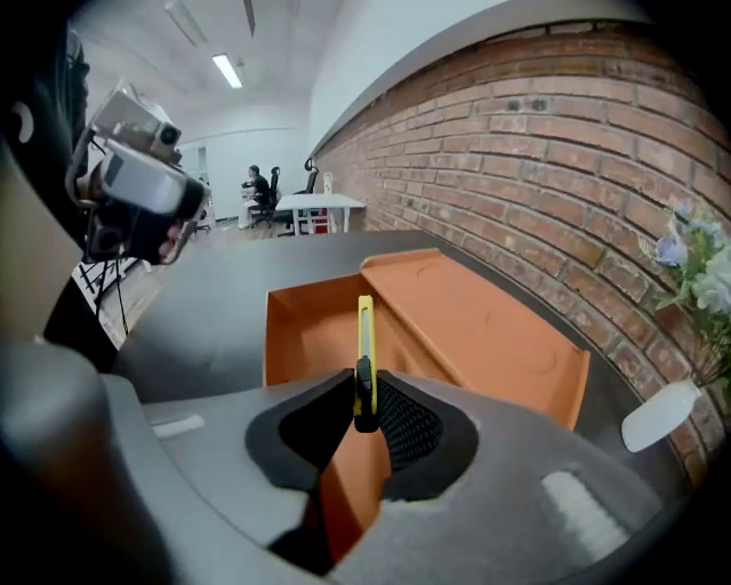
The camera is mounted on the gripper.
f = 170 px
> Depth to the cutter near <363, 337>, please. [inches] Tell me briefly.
Around 5.0 inches.
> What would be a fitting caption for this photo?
A gripper holding a cutter above an open orange box.
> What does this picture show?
A gripper holds a yellow and black utility knife over an open orange box on a dark table, beside a brick wall in an office-like room.
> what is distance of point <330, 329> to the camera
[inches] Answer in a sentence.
Its depth is about 8.4 inches.
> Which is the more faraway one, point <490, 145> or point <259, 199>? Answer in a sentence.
Point <259, 199> is farther.
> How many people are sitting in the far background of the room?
One person
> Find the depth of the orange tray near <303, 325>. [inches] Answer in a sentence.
The camera is 8.5 inches from the orange tray near <303, 325>.
